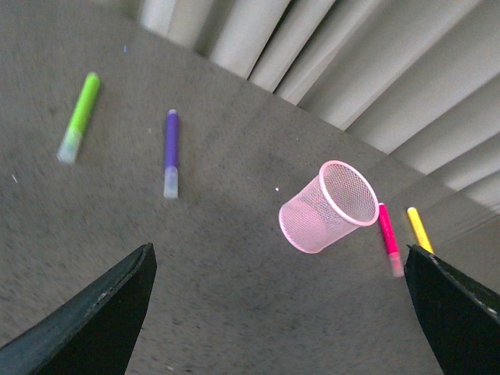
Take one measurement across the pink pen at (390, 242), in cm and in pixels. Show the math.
Actual size ≈ 13.3 cm
Opposite edges: (380, 203), (399, 277)
Size in the image = √((399 - 380)² + (277 - 203)²) = 76 px
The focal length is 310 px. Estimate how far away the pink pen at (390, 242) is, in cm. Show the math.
Distance = focal length · actual size / size in the image = 310 · 13.3 / 76 = 54.2 cm
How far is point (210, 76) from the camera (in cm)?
53.2
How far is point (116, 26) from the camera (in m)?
0.483
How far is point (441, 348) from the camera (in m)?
0.084
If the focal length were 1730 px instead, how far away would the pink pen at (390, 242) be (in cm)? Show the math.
Distance = focal length · actual size / size in the image = 1730 · 13.3 / 76 = 302.8 cm
